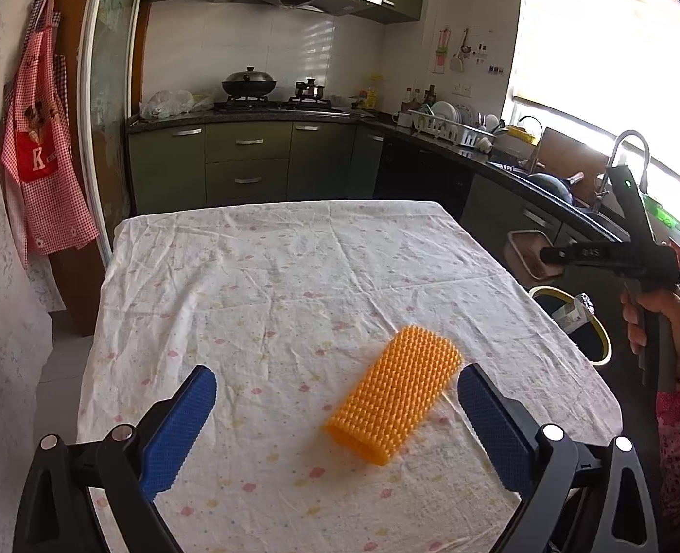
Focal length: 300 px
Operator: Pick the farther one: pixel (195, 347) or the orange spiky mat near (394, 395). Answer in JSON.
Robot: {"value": "pixel (195, 347)"}
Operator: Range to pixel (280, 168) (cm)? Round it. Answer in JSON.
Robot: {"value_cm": 156}
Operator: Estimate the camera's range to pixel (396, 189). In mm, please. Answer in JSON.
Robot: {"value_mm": 1434}
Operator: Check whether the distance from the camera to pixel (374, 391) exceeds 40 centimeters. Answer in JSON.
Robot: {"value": false}
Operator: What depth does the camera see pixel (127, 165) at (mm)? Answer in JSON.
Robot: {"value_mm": 1166}
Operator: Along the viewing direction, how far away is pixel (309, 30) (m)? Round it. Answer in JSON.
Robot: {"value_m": 1.54}
